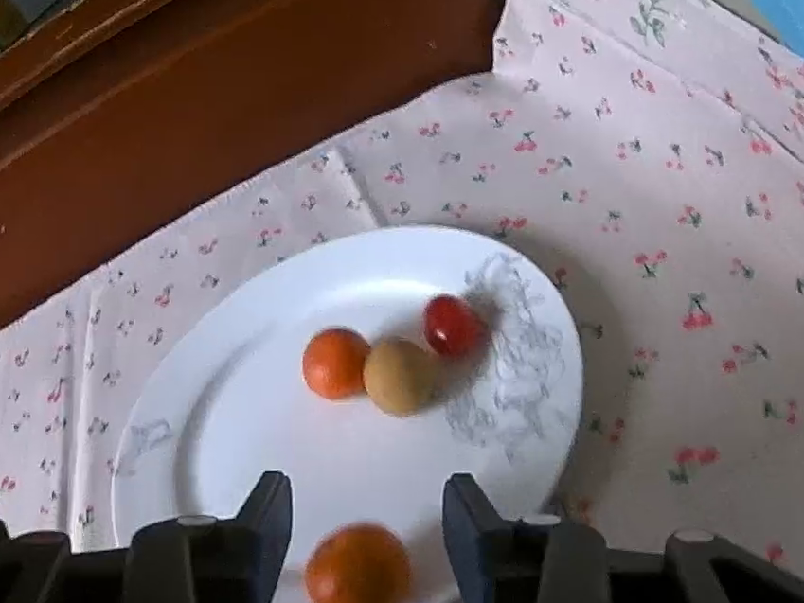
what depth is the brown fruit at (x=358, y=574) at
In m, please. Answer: 0.197
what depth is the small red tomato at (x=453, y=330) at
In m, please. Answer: 0.269
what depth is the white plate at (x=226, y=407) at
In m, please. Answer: 0.313
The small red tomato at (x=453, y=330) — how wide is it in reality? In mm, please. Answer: 25
